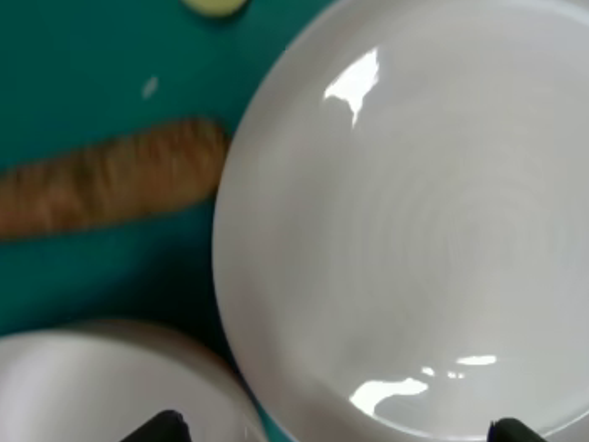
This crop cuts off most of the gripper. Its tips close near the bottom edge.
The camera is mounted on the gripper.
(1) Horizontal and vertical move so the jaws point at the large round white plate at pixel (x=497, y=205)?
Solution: 55 millimetres right / 1 millimetre up
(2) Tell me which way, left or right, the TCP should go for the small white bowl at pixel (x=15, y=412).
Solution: Left
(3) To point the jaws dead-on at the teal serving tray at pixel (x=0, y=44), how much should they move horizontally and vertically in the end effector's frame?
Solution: 105 millimetres left, 55 millimetres up
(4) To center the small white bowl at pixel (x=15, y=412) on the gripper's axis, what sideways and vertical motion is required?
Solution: 100 millimetres left, 48 millimetres down
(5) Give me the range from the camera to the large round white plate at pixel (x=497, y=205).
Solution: 190 millimetres
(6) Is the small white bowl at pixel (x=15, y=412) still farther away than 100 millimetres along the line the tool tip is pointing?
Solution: No
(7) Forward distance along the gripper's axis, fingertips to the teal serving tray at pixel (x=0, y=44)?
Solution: 108 millimetres
